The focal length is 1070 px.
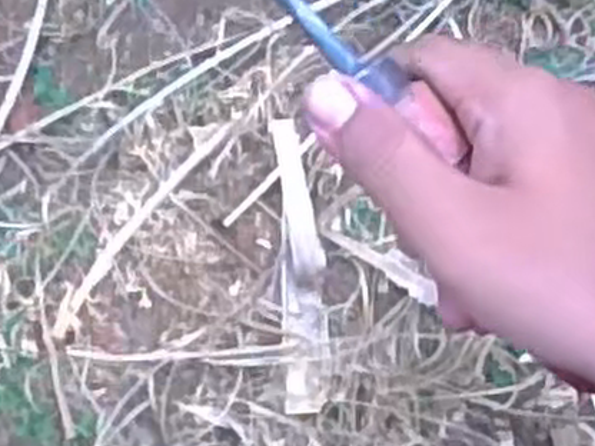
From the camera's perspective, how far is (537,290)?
11.14 inches

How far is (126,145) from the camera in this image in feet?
2.476

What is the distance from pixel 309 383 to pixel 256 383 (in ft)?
0.135

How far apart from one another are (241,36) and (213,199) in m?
0.118

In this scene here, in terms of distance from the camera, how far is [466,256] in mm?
288

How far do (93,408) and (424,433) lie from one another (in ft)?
0.717

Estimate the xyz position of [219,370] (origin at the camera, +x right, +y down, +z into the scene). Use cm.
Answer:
(-5.1, 9.9, 72.0)

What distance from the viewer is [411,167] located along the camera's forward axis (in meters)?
0.297

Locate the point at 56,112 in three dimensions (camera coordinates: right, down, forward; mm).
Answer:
(-168, -78, 776)

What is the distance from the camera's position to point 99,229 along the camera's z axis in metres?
0.751

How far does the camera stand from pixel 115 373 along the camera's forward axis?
72.9 cm

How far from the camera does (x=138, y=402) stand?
0.719 metres

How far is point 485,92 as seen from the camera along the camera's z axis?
0.309 metres

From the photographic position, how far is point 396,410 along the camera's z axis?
68.0cm

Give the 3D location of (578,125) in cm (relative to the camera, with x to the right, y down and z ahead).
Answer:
(8.2, -2.8, 30.5)
